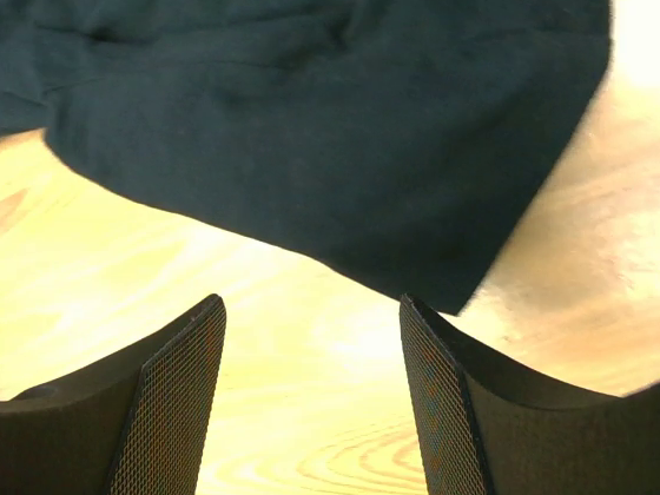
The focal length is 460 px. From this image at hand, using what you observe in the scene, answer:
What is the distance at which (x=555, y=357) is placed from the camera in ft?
0.559

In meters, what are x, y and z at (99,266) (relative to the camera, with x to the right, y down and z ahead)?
(-0.138, 0.012, 0.275)

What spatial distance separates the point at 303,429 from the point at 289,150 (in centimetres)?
14.1

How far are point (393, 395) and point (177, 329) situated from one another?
4.80 inches

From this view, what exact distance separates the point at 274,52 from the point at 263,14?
0.016 metres

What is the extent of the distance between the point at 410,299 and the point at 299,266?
0.252 feet

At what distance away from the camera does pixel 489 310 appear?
177 mm

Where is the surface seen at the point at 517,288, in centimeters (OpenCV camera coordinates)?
(6.9, 1.5, 17.0)

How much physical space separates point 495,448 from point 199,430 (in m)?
0.080

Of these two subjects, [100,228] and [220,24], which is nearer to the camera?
[220,24]

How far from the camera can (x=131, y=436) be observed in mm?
79

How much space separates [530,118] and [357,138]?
0.197ft

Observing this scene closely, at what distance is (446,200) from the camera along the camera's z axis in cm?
16.9

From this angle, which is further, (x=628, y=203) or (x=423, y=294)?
(x=423, y=294)

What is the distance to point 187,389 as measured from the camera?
0.358ft

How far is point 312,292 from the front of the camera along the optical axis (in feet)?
0.693

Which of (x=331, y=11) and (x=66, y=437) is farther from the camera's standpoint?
(x=331, y=11)

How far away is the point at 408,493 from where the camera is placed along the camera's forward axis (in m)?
0.217

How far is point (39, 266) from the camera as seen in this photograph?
304 mm

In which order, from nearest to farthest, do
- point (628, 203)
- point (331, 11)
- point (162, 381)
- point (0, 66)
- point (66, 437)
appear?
point (66, 437) < point (162, 381) < point (628, 203) < point (331, 11) < point (0, 66)

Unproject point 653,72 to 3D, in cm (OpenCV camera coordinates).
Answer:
(9.6, -5.2, 13.6)

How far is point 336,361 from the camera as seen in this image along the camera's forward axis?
0.707ft

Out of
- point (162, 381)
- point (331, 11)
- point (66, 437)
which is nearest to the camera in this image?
point (66, 437)
